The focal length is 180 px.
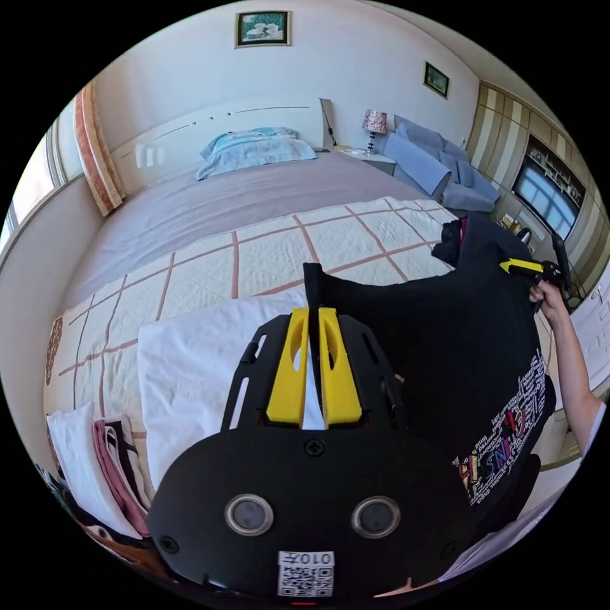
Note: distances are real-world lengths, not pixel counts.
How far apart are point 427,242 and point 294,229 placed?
0.380 metres

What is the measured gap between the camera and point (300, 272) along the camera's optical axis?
345mm

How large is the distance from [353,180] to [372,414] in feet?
2.910

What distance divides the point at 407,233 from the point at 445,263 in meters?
0.137

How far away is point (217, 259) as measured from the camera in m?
0.365

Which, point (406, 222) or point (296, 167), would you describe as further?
point (296, 167)

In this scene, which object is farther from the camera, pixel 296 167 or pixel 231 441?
pixel 296 167

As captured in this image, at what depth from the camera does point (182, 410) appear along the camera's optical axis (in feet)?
0.511

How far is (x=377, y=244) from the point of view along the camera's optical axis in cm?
39.9

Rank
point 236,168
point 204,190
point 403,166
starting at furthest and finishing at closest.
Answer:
point 403,166 > point 236,168 > point 204,190

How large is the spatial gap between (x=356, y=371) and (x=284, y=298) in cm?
17.9

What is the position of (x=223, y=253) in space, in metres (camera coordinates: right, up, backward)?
(-0.193, 0.133, -0.375)

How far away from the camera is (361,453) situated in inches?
1.72

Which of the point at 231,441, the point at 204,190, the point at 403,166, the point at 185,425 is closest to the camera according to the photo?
the point at 231,441

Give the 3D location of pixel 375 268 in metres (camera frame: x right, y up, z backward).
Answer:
(0.146, 0.090, -0.355)

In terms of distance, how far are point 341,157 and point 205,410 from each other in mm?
1426

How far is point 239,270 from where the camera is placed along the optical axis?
0.346 m

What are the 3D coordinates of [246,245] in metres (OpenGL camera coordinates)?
(-0.143, 0.154, -0.390)

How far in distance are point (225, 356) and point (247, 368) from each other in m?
0.133

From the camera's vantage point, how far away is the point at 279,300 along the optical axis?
237 mm

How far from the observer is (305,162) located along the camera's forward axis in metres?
0.817

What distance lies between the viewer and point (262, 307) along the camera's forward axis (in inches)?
8.93

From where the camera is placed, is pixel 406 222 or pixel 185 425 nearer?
pixel 185 425
